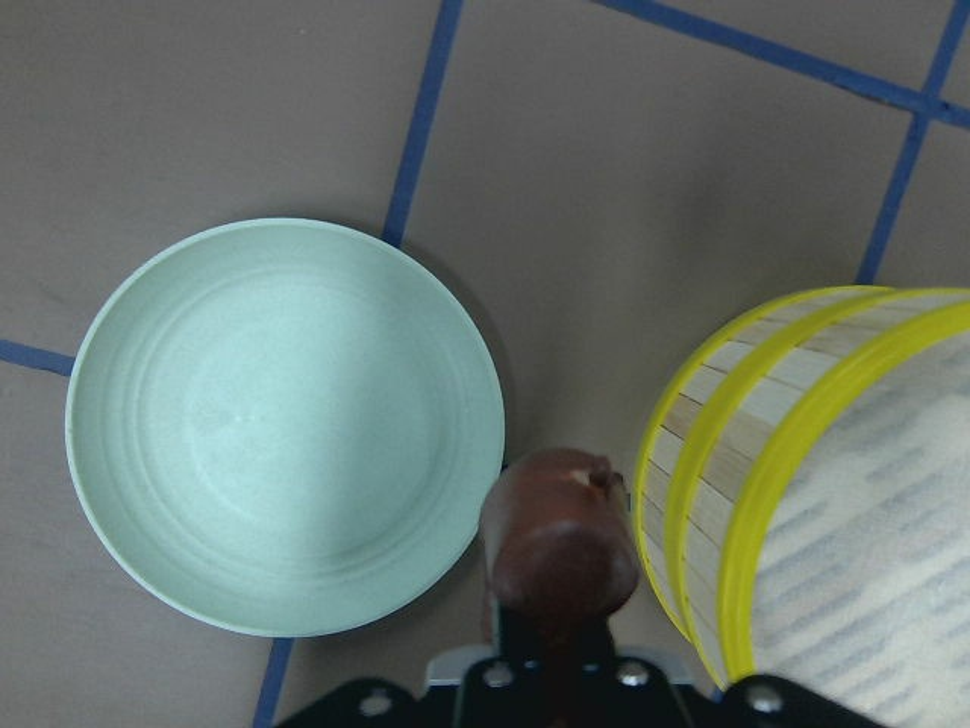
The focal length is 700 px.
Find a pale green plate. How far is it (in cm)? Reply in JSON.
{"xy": [226, 442], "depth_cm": 34.5}
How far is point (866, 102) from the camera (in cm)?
35.3
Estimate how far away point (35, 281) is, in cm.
33.0
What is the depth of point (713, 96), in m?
0.346
